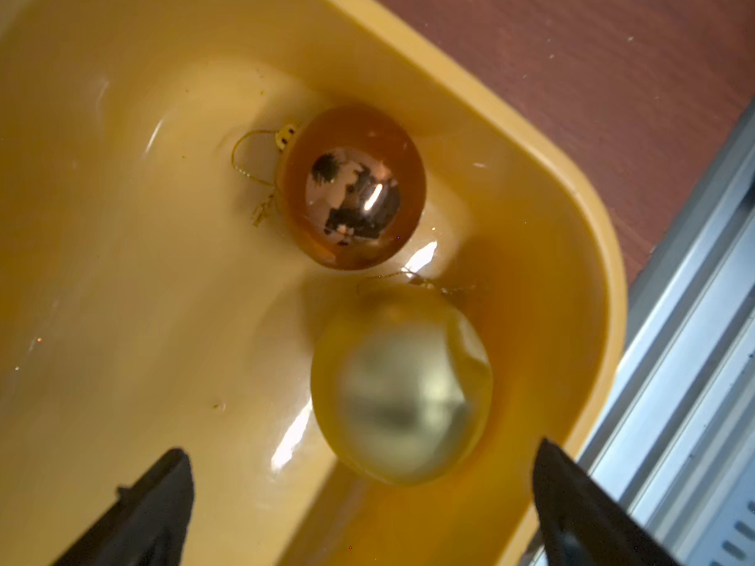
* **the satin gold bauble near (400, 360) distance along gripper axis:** 27 mm
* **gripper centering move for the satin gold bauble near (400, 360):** right 10 mm / up 2 mm
